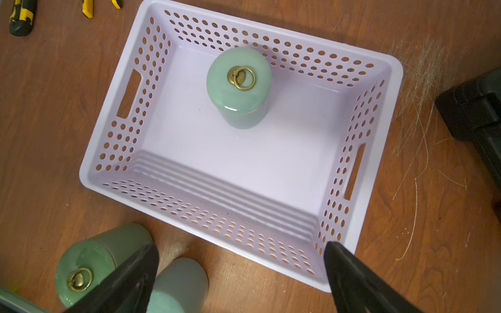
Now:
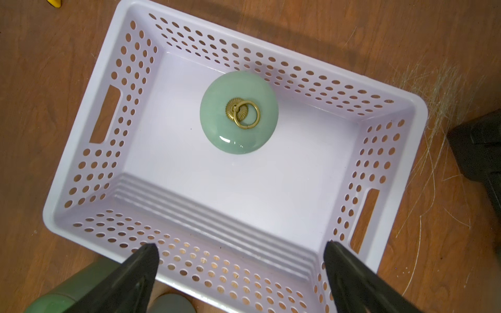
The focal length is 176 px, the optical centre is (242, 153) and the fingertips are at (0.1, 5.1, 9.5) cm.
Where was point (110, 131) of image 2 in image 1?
[132, 109]
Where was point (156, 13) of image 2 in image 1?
[171, 9]
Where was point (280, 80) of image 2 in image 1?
[275, 59]
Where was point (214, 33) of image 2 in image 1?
[218, 20]
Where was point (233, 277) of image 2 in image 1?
[240, 234]
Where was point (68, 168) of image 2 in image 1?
[99, 135]
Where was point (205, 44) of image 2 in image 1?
[210, 33]
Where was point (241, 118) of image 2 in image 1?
[240, 81]
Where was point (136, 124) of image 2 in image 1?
[153, 107]
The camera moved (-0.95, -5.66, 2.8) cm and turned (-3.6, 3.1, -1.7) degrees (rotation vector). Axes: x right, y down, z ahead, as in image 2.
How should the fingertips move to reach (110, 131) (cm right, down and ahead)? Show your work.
Match in image 1: (132, 109)
Lens distortion: small
Corrected for the turn = (132, 109) rotated by (3.6, -3.1, 1.7) degrees = (118, 92)
Disparity in y = 92 - 131 = -39 px
Pixels from centre = 92 - 153 = -61 px
Depth = (focal length · move down - pixels from centre · move ahead) / disparity = (176 · (-5.66) - (-61) · 2.8) / (-39) = (-996.16 - (-170.8)) / (-39) = -825.36 / (-39) = 21.2 cm
Right of the camera ≈ -15.8 cm
Down from the camera ≈ -2.5 cm
Offset = (right, down, depth) - fingertips = (-15.8, -2.5, 21.2) - (0.1, 5.1, 9.5) = (-15.9, -7.6, 11.7) cm
Is that point where the fingertips would close? no
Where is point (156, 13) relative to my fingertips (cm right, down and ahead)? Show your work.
Match in image 1: (171, 9)
Lens distortion: small, but non-square pixels can throw off triangulation
Depth by eye ≈ 19.6 cm
Right of the camera ≈ -9.5 cm
Down from the camera ≈ -14.6 cm
Offset = (right, down, depth) - fingertips = (-9.5, -14.6, 19.6) - (0.1, 5.1, 9.5) = (-9.6, -19.7, 10.1) cm
Is that point where the fingertips would close? no
